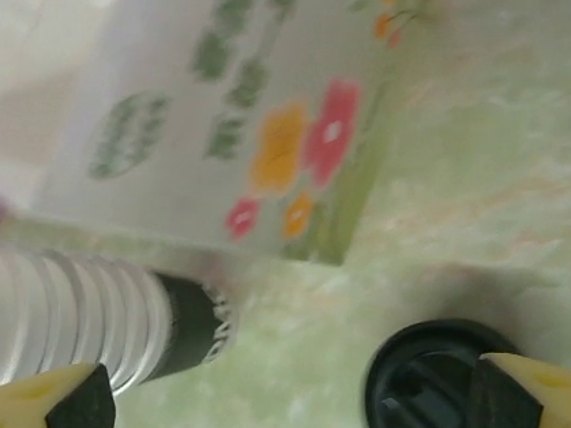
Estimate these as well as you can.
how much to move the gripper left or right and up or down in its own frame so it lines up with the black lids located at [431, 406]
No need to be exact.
It's 7 cm right and 15 cm down in the gripper's frame.
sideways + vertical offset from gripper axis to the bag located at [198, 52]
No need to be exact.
I'd say 3 cm left and 3 cm up.
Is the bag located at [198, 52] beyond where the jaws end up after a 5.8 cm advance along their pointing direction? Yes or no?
Yes.
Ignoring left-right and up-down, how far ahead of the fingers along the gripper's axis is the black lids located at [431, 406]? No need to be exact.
I'd say 13 cm.
